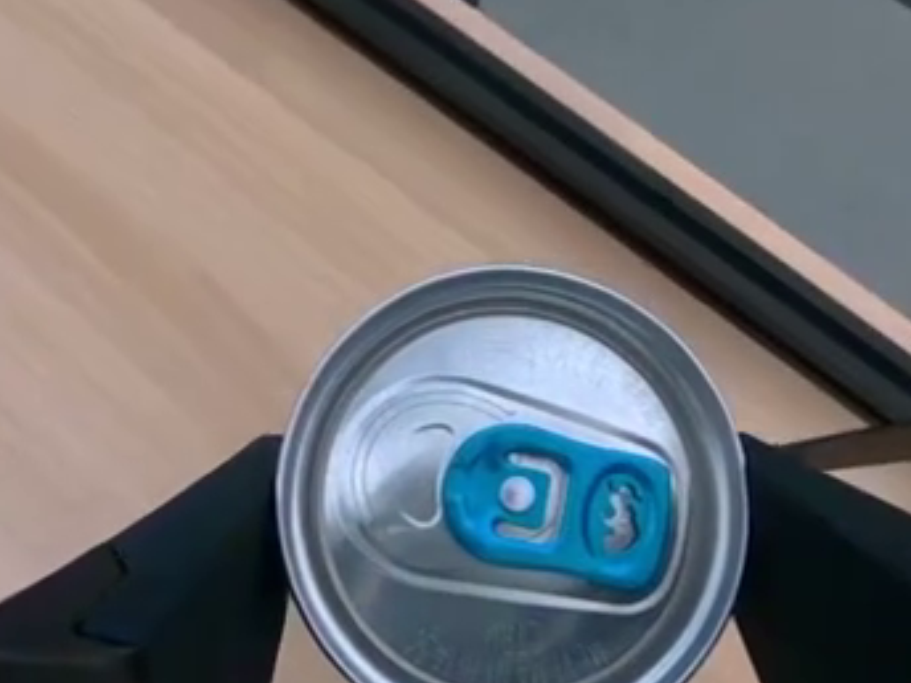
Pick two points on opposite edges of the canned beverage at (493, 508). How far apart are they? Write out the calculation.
Physical span ≈ 5.0 cm
Endpoints: (279, 508), (745, 508)
Apparent span = 745 − 279 = 466 px
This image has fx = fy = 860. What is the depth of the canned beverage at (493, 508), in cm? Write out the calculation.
Depth = focal length × physical span / apparent span = 860 × 5.0 / 466 = 9.2 cm
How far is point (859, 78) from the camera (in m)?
1.33
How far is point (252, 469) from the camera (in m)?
0.09
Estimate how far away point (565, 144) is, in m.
0.28
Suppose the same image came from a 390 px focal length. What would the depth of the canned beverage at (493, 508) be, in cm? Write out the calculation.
Depth = focal length × physical span / apparent span = 390 × 5.0 / 466 = 4.2 cm
